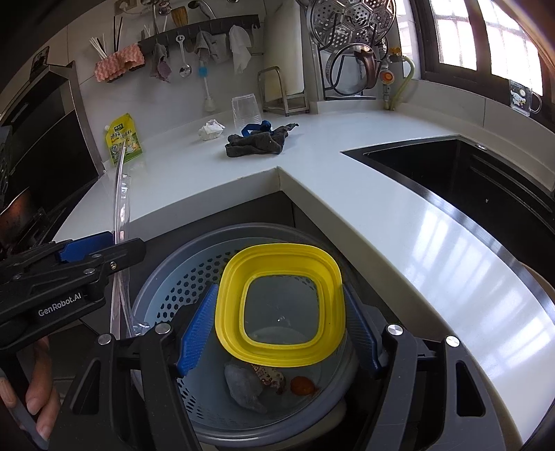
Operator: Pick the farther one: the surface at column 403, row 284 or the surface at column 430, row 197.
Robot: surface at column 430, row 197
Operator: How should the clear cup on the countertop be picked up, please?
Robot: Gently, without squeezing it hard
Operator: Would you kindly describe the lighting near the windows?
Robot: Bright light comes in through the windows, making them look washed out.
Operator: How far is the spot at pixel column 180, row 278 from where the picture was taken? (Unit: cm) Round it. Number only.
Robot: 28
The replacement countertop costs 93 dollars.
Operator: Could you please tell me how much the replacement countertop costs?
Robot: 93 dollars
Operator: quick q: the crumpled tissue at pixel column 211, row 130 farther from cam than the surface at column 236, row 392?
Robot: Yes.
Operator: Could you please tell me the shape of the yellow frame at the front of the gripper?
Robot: A rounded square ring
